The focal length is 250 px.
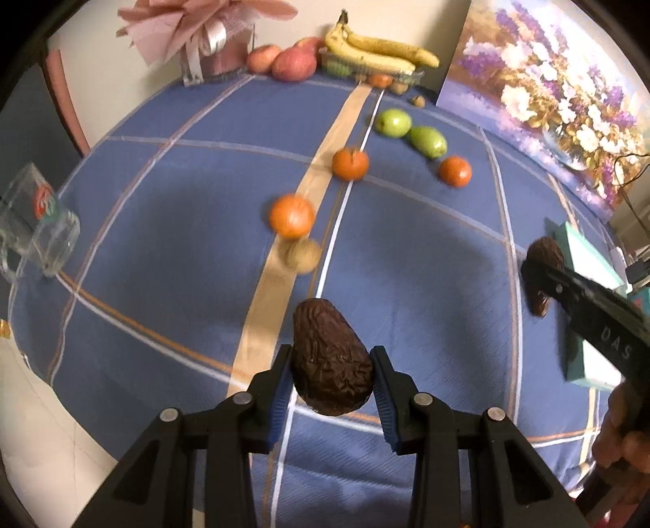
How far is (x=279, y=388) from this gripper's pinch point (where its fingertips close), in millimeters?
47

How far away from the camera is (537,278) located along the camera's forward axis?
0.412 feet

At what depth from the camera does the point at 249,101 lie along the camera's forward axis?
284 millimetres

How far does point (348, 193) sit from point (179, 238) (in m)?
0.16

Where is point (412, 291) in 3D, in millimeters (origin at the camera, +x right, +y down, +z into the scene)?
(68, 5, 194)

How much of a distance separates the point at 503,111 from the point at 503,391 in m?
0.49

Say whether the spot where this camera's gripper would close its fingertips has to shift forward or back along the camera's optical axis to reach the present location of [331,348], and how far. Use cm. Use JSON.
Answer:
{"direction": "back", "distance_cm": 2.7}

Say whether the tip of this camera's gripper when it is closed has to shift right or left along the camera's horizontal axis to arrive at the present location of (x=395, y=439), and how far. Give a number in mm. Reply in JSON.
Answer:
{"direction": "right", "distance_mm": 21}

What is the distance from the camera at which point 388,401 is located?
81mm

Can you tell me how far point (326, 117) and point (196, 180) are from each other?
0.610ft

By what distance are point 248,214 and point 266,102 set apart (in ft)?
0.73

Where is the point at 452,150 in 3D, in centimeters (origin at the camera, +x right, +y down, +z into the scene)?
(17.6, -19.2, 28.6)

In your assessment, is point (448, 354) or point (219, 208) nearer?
point (448, 354)

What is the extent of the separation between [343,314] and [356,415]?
0.241 ft

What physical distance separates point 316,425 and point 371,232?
0.16 meters

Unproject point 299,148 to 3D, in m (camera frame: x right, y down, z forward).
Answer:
(-0.032, -0.151, 0.245)

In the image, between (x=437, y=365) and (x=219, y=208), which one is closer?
(x=437, y=365)

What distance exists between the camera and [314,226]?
20.7cm

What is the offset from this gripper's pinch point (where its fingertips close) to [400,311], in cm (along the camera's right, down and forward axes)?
(5.5, -1.4, 5.6)

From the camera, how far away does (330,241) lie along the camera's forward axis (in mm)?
203

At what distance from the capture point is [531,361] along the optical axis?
0.598 feet

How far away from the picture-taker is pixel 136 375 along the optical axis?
0.459 feet

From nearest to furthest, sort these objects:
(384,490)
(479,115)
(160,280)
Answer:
(384,490), (160,280), (479,115)

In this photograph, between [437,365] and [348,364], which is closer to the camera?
[348,364]

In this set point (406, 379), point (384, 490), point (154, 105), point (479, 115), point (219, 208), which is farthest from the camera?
point (479, 115)

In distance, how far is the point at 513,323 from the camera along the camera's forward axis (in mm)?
196

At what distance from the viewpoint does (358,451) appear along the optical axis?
14.2 cm
